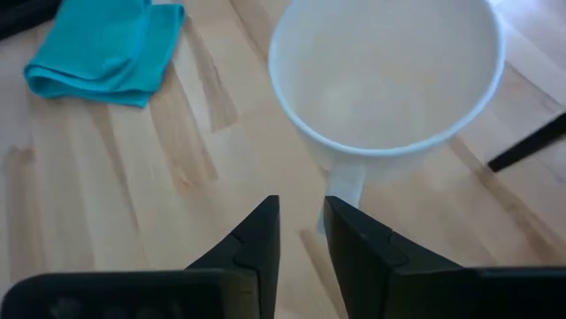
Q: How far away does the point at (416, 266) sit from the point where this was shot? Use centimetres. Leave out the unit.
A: 6.0
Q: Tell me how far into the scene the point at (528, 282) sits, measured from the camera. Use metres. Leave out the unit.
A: 0.036
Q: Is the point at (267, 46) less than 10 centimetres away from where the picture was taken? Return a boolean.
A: False
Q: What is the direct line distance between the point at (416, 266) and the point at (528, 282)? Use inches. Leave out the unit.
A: 1.0
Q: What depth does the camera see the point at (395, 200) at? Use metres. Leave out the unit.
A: 0.255
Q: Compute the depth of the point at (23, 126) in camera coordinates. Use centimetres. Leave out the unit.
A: 33.6
